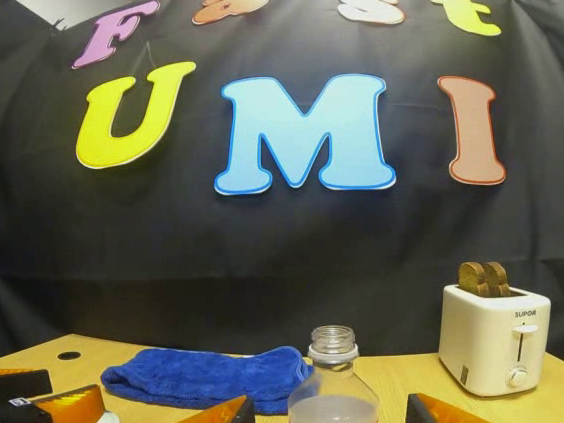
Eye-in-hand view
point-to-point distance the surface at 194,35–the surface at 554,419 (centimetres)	113.9
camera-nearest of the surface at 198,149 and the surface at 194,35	surface at 198,149
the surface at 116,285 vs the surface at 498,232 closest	surface at 498,232
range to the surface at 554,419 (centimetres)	18.9
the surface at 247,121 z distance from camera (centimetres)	64.5
